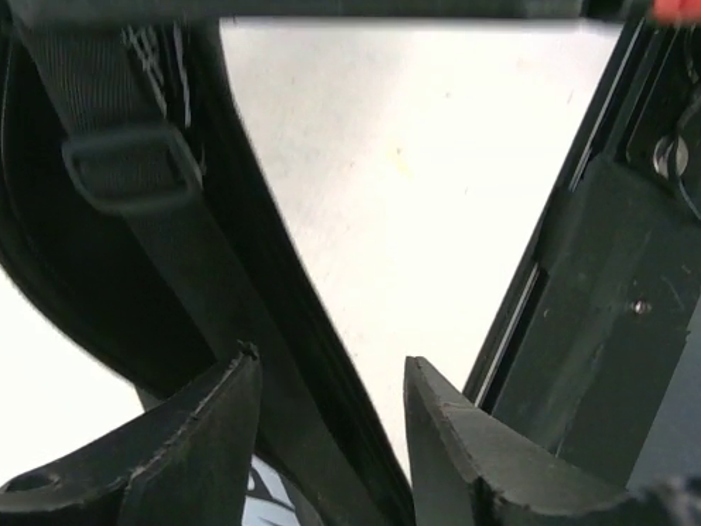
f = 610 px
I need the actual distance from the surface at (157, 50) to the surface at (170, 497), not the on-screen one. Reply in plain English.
Straight-line distance, the surface at (157, 50) to the surface at (170, 497): 7.3 centimetres.
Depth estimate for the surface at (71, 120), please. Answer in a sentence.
From the lens, the surface at (71, 120) is about 10.7 centimetres away.
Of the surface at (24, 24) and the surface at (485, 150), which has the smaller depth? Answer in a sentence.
Comparing the surface at (24, 24) with the surface at (485, 150), the nearer to the camera is the surface at (24, 24).
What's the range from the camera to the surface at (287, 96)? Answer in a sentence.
The distance from the camera to the surface at (287, 96) is 34.5 centimetres.
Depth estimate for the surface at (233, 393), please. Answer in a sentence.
From the viewpoint of this photo, the surface at (233, 393) is 12.7 centimetres away.
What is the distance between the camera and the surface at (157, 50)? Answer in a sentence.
From where the picture was taken, the surface at (157, 50) is about 10.7 centimetres away.
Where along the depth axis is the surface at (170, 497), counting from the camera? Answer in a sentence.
In this image, the depth of the surface at (170, 497) is roughly 8.4 centimetres.
